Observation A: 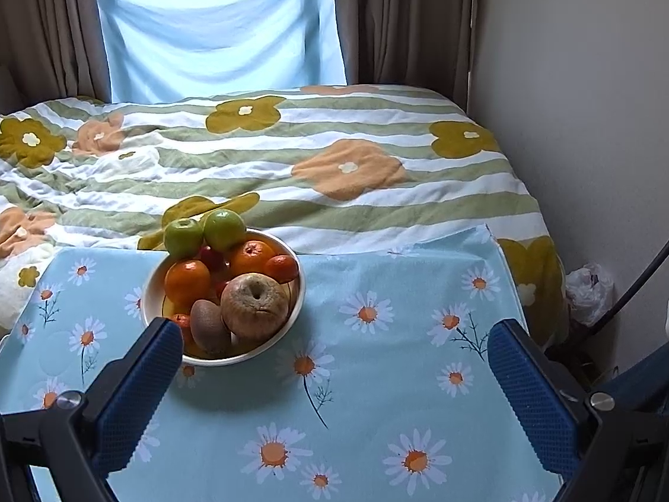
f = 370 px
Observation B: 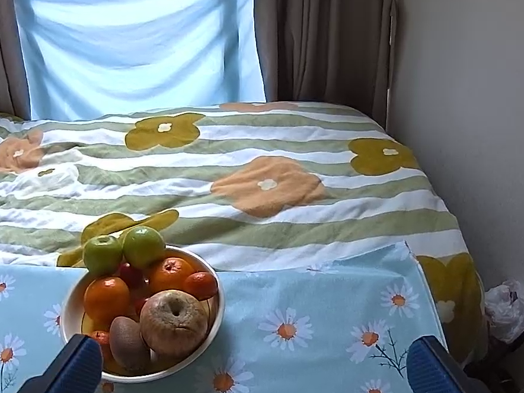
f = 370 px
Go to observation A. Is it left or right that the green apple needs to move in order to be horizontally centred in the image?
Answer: Right
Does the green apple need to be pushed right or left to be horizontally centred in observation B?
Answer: Right
